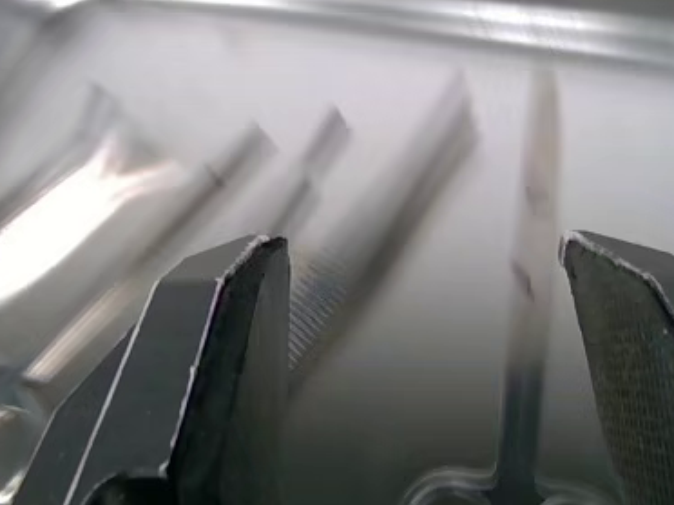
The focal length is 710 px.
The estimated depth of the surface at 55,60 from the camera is 20 centimeters.
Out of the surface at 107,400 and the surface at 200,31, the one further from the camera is the surface at 200,31.
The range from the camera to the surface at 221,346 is 7 centimeters.
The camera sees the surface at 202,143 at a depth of 17 centimeters.
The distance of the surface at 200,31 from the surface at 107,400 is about 15 centimeters.
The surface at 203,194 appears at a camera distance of 16 centimeters.
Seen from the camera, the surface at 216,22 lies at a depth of 19 centimeters.
